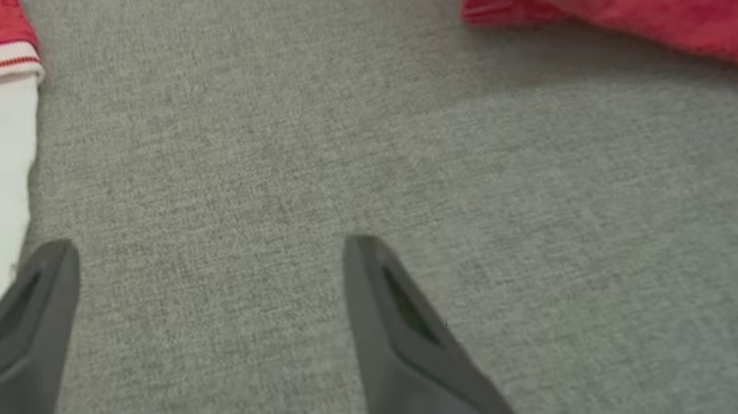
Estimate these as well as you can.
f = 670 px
**Question:** The surface at [20, 96] vs the surface at [524, 294], which is nearer the lens?
**Answer:** the surface at [524, 294]

**Question:** Depth order question: does the surface at [344, 39] come after the surface at [497, 380] going away from the camera?
**Answer:** yes

**Question:** Give the depth of the surface at [389, 89] relative to the camera. [inches]
**Answer:** 7.4 inches

**Question:** How far is it from the surface at [344, 39] over to the surface at [524, 294] (inches)?
**Answer:** 3.7 inches

